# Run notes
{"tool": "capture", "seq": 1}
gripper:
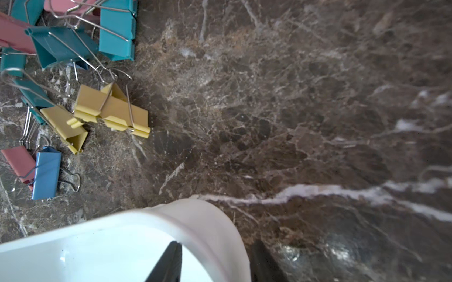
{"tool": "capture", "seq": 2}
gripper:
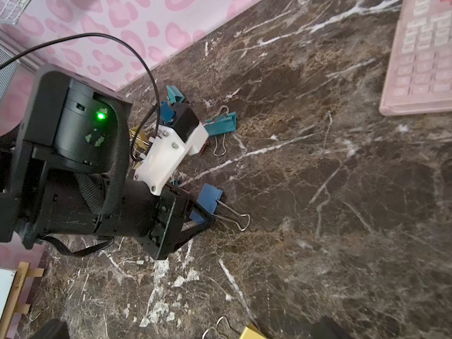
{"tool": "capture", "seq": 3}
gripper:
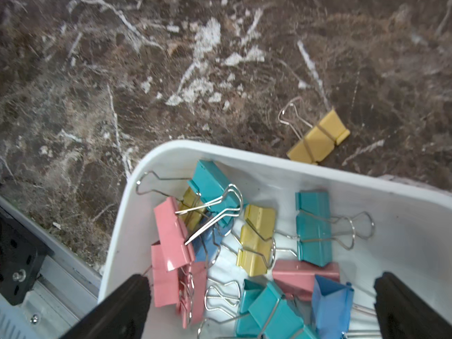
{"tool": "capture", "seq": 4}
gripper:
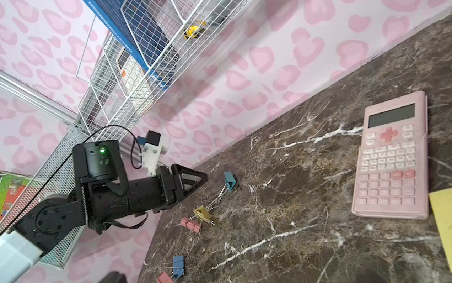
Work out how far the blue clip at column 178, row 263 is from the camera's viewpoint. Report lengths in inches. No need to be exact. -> Around 24 inches.
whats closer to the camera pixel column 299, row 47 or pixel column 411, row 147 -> Pixel column 411, row 147 sits closer.
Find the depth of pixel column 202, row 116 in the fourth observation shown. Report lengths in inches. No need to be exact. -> The camera is 28 inches from pixel column 202, row 116 in the fourth observation shown.
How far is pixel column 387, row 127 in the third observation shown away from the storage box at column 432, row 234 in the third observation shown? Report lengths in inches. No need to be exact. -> About 3 inches, straight-line.
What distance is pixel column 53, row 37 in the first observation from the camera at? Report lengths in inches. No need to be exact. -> Around 6 inches.
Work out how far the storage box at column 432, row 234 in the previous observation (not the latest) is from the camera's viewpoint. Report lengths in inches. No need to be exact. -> Its depth is about 6 inches.
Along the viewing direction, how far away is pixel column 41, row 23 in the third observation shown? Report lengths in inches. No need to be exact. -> Its depth is about 15 inches.
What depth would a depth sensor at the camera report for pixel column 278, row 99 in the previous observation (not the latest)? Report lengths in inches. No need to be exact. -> Depth: 8 inches.
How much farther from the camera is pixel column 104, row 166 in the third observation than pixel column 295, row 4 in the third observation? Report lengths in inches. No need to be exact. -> Pixel column 104, row 166 in the third observation is 3 inches farther back.
